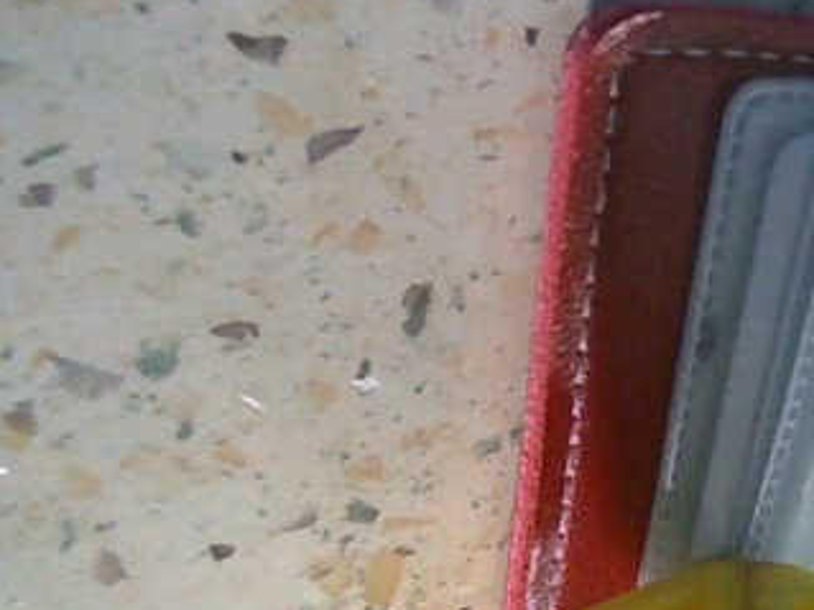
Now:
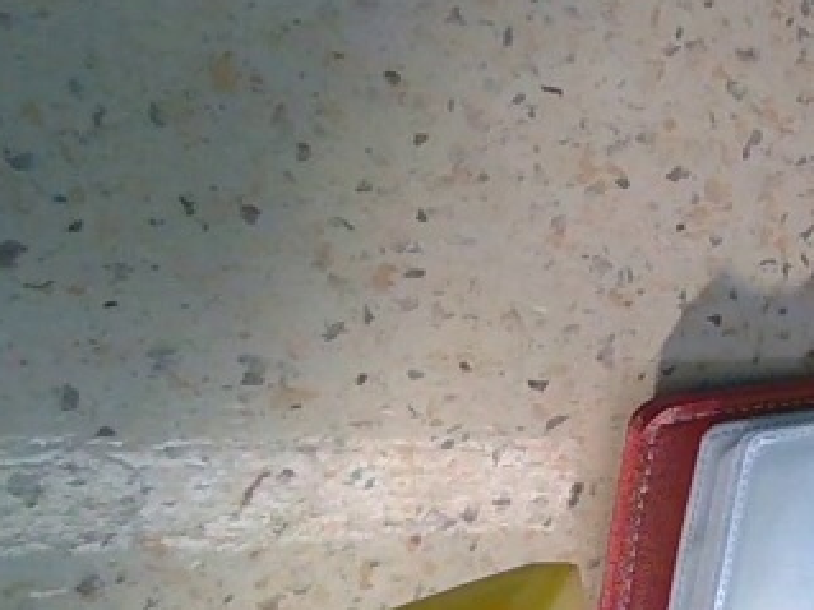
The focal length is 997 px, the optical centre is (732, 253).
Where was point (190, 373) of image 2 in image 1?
out of view
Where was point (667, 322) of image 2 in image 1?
out of view
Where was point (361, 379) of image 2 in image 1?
out of view
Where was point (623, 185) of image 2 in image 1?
out of view
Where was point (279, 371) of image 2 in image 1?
out of view
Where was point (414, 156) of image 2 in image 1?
out of view
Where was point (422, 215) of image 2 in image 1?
out of view
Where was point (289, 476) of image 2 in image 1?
out of view
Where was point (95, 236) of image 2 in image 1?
out of view
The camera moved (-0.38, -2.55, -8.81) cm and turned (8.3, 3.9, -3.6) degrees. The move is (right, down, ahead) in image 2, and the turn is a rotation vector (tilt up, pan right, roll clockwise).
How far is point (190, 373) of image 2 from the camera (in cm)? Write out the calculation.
In image 1: out of view, so can't triangulate
Estimated depth ≈ 12.1 cm
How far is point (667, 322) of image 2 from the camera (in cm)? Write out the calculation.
In image 1: out of view, so can't triangulate
Estimated depth ≈ 15.8 cm
